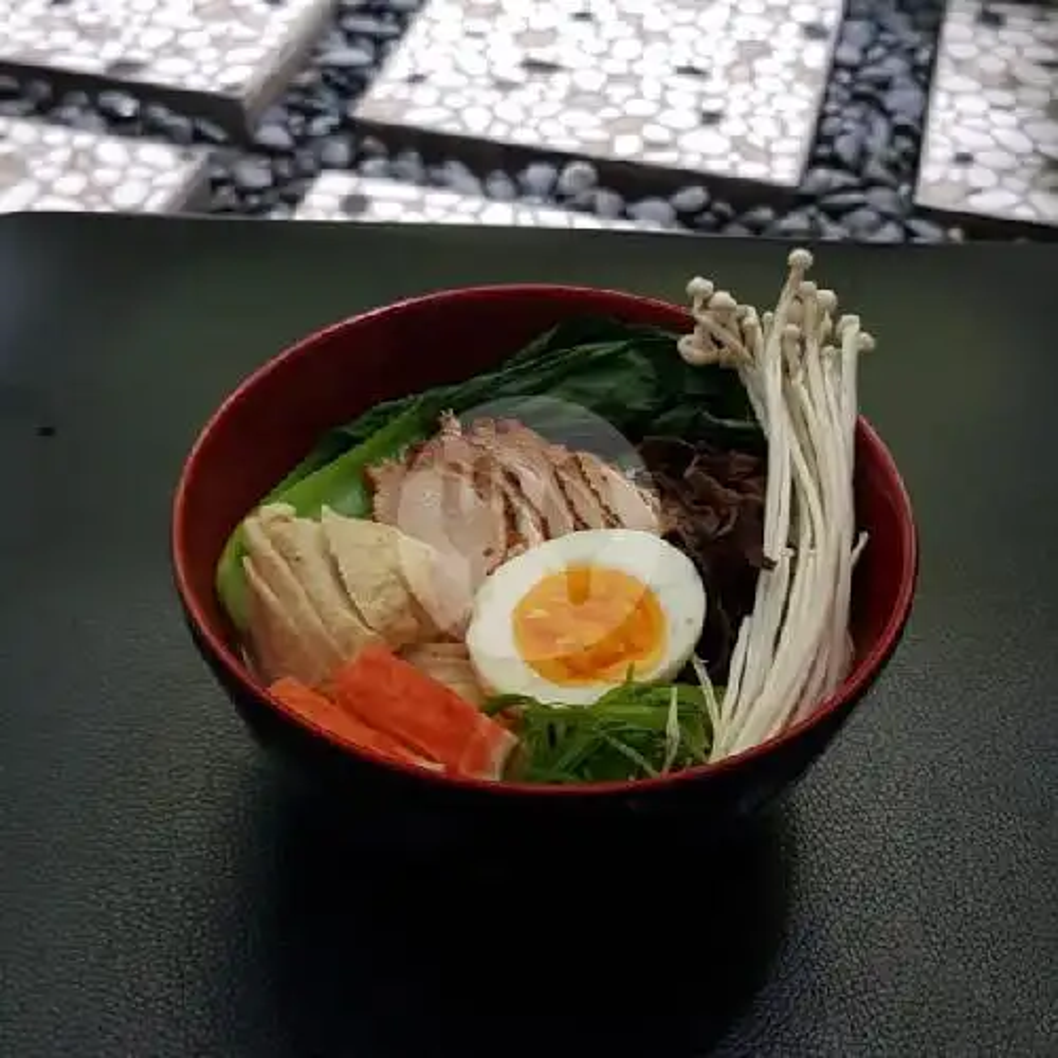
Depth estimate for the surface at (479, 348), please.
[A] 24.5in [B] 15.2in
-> A
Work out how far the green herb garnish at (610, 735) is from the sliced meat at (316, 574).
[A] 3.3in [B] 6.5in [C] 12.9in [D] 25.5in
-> A
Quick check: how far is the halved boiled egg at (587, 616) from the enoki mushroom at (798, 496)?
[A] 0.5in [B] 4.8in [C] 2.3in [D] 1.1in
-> C
